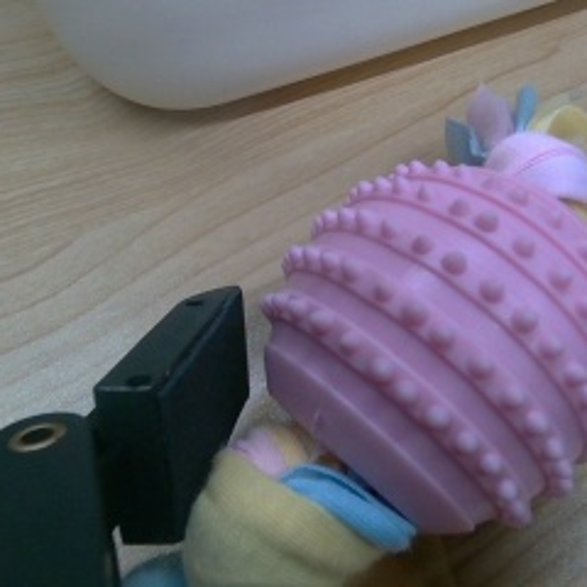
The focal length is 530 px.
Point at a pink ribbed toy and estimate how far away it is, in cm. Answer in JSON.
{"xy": [453, 348], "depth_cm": 5.6}
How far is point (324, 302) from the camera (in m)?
0.062
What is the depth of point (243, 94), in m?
0.142
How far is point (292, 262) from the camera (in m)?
0.069
